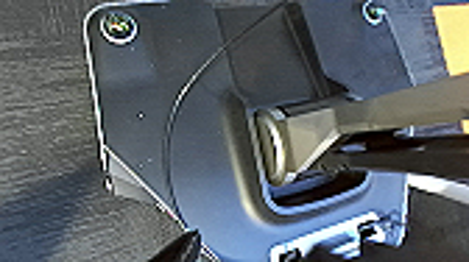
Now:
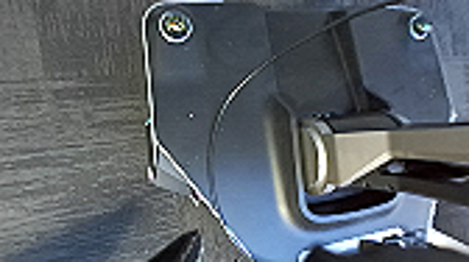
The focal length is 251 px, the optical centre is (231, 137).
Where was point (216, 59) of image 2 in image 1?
[165, 57]
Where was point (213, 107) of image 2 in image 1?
[165, 105]
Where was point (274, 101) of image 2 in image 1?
[230, 94]
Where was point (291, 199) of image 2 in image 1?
[255, 193]
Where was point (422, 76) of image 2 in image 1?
[382, 59]
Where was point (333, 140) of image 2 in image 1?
[286, 125]
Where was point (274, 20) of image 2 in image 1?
[226, 16]
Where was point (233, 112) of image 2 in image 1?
[186, 109]
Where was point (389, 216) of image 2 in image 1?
[361, 201]
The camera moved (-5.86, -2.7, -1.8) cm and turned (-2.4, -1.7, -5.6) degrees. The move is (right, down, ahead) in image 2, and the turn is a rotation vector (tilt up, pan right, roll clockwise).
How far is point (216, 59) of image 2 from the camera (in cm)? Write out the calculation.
In image 1: (165, 57)
Lens distortion: small
Corrected for the turn = (165, 57) rotated by (2.4, 1.7, 5.6) degrees = (181, 40)
Disparity in x = 181 − 216 = -35 px
Pixels from centre = 181 − 231 = -50 px
Depth = (focal length × move right − pixels from centre × move ahead) / disparity = (251 × (-5.86) − (-50) × (-1.8)) / (-35) = (-1470.86 − 90) / (-35) = -1560.86 / (-35) = 44.6 cm
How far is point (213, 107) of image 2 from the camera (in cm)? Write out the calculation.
In image 1: (165, 105)
Lens distortion: small
Corrected for the turn = (165, 105) rotated by (2.4, 1.7, 5.6) degrees = (176, 89)
Disparity in x = 176 − 213 = -37 px
Pixels from centre = 176 − 231 = -55 px
Depth = (focal length × move right − pixels from centre × move ahead) / disparity = (251 × (-5.86) − (-55) × (-1.8)) / (-37) = (-1470.86 − 99) / (-37) = -1569.86 / (-37) = 42.4 cm
